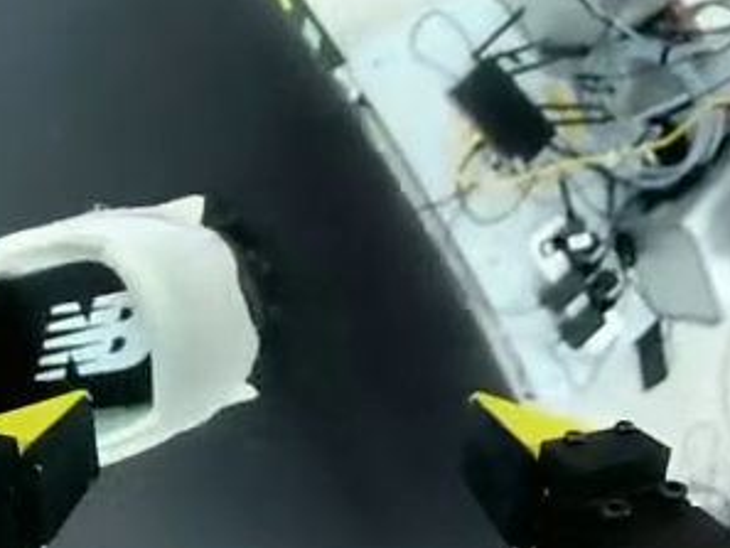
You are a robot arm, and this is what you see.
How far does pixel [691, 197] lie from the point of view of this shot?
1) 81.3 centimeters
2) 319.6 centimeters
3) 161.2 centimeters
1) 81.3 centimeters
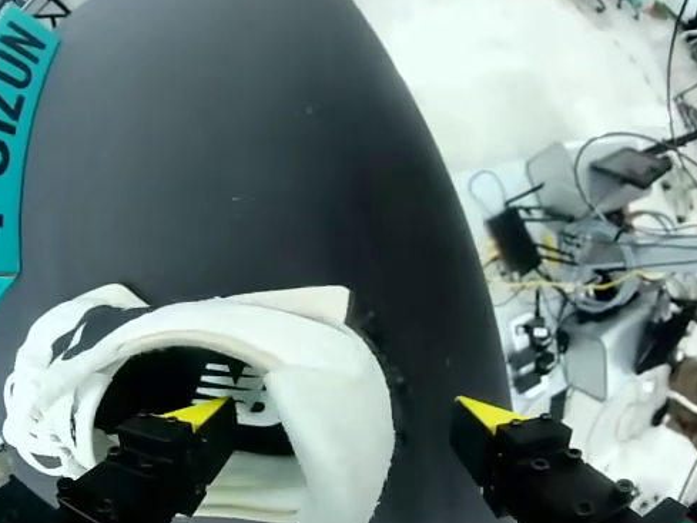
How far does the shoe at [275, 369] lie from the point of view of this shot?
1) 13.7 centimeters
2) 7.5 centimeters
2) 7.5 centimeters
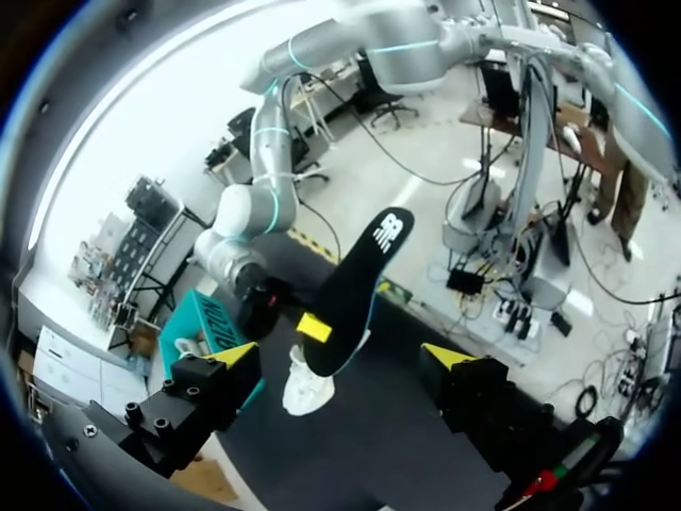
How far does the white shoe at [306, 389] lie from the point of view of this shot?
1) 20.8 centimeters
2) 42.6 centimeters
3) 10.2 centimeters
2) 42.6 centimeters
